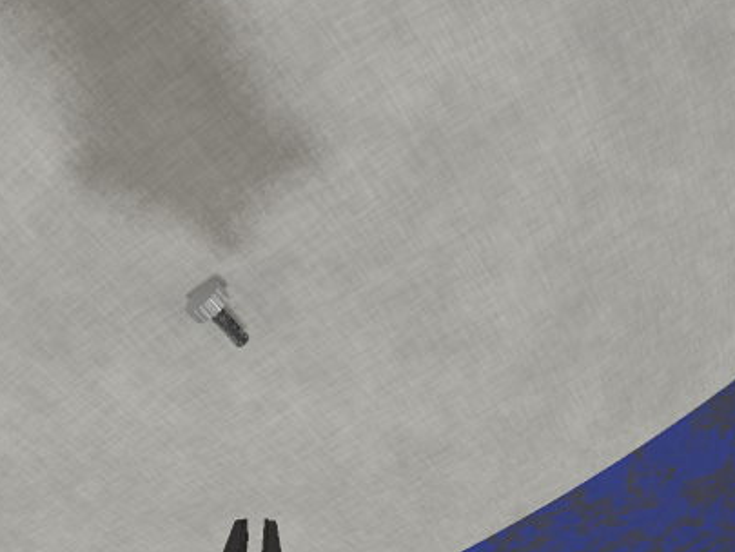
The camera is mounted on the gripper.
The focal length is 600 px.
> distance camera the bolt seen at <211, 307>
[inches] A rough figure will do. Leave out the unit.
10
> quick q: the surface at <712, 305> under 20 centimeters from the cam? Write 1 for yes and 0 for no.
0
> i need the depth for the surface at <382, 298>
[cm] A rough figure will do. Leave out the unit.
29
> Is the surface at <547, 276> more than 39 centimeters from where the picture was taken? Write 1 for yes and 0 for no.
0
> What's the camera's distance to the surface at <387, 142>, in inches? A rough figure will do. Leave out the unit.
10
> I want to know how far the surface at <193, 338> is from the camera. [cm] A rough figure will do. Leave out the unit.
28
